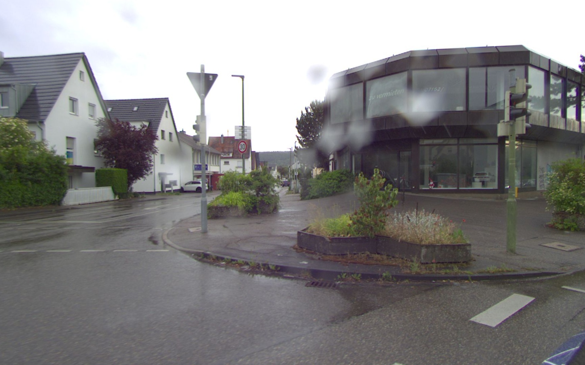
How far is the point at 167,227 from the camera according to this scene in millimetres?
11194

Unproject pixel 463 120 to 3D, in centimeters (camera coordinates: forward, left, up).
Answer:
(1839, -836, 295)

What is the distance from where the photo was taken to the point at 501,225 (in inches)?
418

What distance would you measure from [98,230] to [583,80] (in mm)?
27232

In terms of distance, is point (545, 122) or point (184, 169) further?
point (184, 169)

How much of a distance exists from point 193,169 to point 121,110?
14306mm

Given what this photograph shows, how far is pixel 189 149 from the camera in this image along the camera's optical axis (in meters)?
52.7

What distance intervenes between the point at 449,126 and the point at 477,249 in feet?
41.5

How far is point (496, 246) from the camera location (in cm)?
786

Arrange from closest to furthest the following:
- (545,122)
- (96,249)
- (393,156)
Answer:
(96,249) < (545,122) < (393,156)

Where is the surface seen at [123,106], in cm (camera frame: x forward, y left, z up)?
(4248, 2058, 889)

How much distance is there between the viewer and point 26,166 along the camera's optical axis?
1804 cm

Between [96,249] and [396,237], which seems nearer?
[396,237]

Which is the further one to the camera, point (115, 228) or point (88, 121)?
point (88, 121)

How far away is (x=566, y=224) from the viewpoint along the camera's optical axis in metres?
10.6

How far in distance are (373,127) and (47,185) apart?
18436mm

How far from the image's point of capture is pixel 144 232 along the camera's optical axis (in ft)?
32.4

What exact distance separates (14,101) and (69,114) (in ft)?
11.2

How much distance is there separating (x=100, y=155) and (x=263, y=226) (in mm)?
25412

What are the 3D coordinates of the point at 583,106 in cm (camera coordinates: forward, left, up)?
(2291, -1739, 438)

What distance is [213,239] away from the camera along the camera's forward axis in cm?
824

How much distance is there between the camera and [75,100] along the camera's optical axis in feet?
87.4

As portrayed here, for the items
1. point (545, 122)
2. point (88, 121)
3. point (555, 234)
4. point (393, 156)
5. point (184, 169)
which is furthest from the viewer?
point (184, 169)
